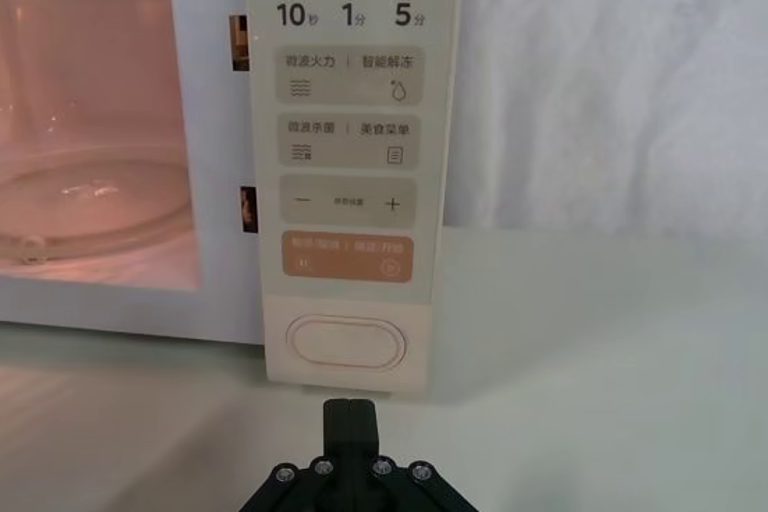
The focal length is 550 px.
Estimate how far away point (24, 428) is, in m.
0.27
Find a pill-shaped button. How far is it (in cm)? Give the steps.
Location: (349, 343)
Edge pixels: (287, 338), (404, 346)
Apparent size = √((404 - 287)² + (346 - 338)²) = 117 px
Actual size ≈ 5.6 cm
Depth = focal length × actual size / apparent size = 550 × 5.6 / 117 = 26.3 cm
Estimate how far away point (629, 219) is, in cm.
54.1
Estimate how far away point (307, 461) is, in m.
0.25
